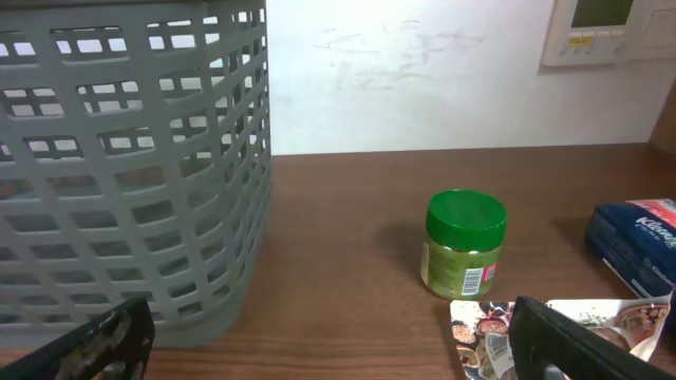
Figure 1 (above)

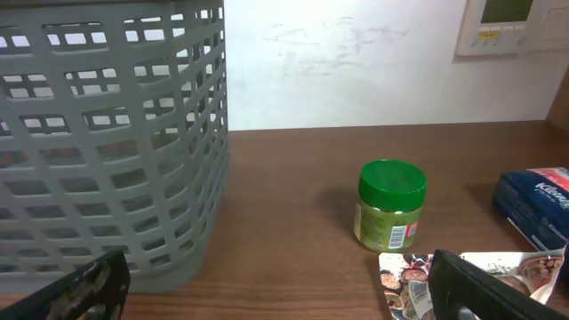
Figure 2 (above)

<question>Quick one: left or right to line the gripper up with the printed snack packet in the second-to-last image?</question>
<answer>Right.</answer>
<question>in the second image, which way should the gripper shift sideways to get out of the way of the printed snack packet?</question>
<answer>Left.</answer>
